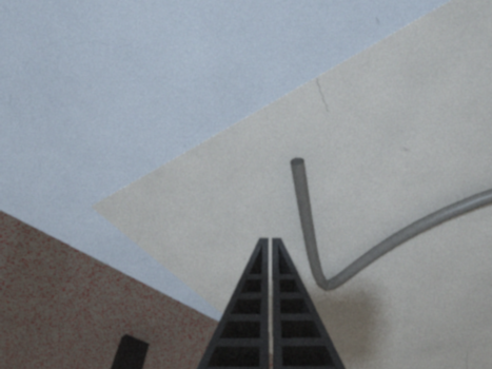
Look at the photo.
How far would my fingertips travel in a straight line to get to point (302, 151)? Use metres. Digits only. 0.05
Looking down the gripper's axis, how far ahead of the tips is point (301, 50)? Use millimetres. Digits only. 39
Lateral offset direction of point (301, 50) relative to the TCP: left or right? right
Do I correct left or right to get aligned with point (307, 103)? right
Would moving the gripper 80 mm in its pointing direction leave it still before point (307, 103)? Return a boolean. false
